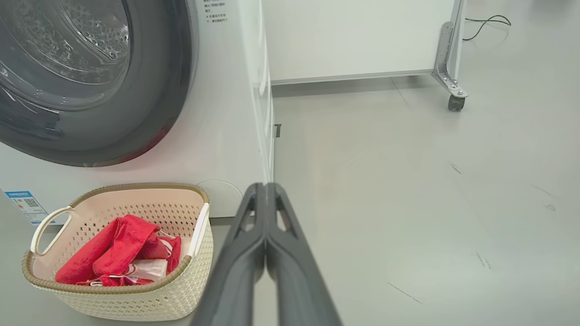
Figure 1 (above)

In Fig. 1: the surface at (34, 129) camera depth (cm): 45.1
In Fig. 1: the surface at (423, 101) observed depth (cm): 107.8
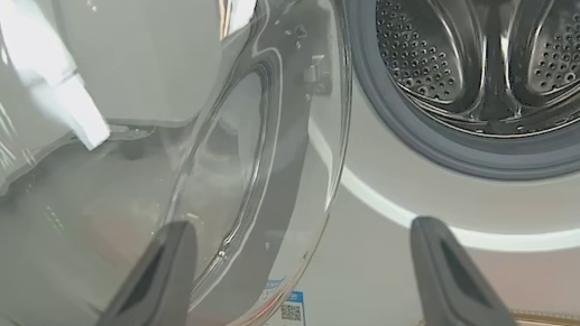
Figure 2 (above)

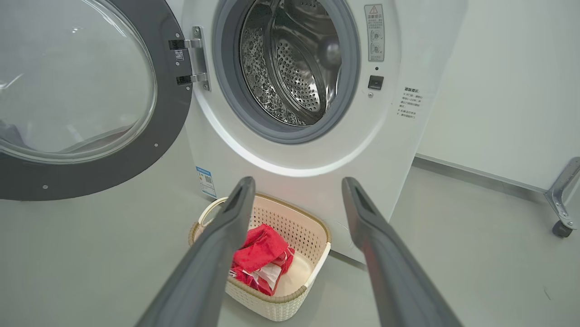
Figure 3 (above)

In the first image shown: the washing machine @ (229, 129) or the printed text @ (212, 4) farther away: washing machine
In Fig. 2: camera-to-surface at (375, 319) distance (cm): 62.5
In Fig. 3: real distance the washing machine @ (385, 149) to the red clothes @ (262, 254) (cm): 30.4
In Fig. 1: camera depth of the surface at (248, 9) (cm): 45.9
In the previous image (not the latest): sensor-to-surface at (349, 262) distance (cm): 60.8
